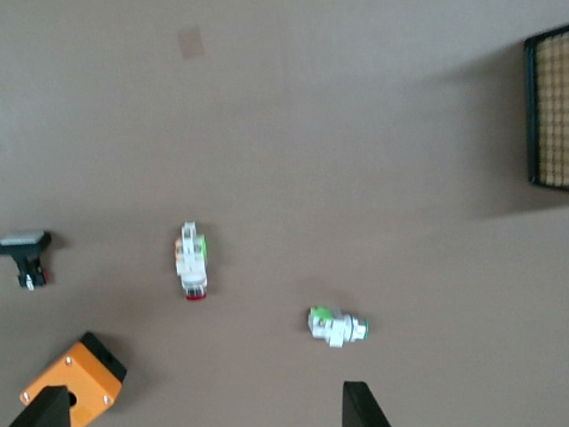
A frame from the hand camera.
Reading this photo right to left, which comes first, the red button located at [196, 298] or the white-and-green part without red cap located at [336, 325]? Format: JSON -> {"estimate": "the white-and-green part without red cap"}
Would 'it's to the left of the red button located at [196, 298]' be a correct hint for locating the small black button located at [26, 254] in this photo? Format: JSON -> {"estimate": "yes"}
If the image's left-right axis were kept as is, which side of the white-and-green part without red cap located at [336, 325] would the small black button located at [26, 254] be on: left or right? Format: JSON -> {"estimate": "left"}
